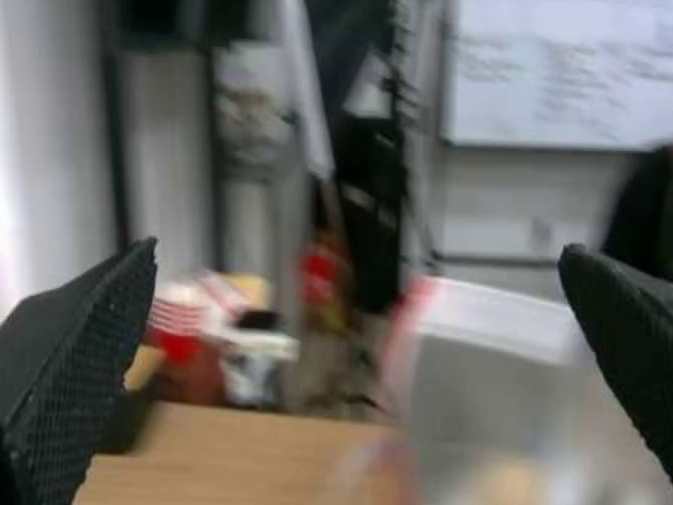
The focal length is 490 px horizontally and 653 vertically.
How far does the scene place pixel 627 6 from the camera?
2366 mm

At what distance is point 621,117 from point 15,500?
2.956 meters

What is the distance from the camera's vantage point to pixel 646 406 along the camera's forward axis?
9.5 centimetres

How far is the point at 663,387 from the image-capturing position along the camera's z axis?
3.52 inches

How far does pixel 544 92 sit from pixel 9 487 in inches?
108.60

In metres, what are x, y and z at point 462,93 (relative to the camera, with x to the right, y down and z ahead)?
(0.648, -0.622, 2.514)

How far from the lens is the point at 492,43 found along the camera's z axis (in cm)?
241.3

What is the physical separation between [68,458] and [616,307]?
0.354ft

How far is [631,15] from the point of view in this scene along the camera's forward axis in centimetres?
238.0

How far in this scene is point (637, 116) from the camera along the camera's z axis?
2.540 m

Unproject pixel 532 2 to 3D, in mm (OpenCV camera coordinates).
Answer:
(948, -911, 2344)

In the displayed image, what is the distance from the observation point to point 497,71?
8.113ft

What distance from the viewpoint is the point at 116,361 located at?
0.340ft

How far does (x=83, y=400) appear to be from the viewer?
8.8cm

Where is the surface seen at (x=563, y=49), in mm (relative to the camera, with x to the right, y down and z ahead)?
(1136, -764, 2435)
